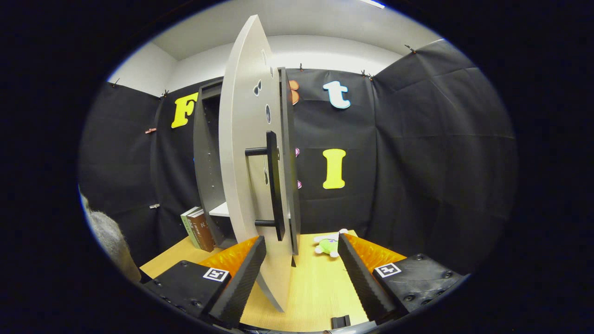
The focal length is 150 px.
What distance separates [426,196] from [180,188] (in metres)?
1.536

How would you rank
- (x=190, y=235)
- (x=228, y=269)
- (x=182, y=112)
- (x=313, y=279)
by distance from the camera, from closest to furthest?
1. (x=228, y=269)
2. (x=313, y=279)
3. (x=190, y=235)
4. (x=182, y=112)

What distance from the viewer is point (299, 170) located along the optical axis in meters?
0.904

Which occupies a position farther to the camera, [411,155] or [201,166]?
[411,155]

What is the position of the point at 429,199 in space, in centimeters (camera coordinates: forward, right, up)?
(56.1, 66.5, -15.4)

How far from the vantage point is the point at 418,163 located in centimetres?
62.8

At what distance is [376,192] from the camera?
0.945 metres

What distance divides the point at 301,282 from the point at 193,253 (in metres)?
0.610

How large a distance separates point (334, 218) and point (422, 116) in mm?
904

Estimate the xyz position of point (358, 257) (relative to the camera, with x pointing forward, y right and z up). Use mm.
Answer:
(93, 44, -74)

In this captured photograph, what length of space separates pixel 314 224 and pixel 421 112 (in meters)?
1.025

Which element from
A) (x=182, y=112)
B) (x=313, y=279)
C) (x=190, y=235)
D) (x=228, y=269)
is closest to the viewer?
(x=228, y=269)

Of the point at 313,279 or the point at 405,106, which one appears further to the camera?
the point at 405,106

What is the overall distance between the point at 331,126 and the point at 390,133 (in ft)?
1.258

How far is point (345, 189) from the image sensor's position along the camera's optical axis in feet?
3.105

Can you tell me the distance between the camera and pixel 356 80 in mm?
828

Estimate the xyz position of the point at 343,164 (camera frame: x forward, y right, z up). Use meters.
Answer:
(0.918, 0.263, 0.058)

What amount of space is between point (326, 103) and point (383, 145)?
0.482m

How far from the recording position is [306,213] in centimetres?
95.7

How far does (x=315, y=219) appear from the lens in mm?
969

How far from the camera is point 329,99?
840 millimetres

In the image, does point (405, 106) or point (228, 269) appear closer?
point (228, 269)

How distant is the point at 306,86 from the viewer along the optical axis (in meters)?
0.816
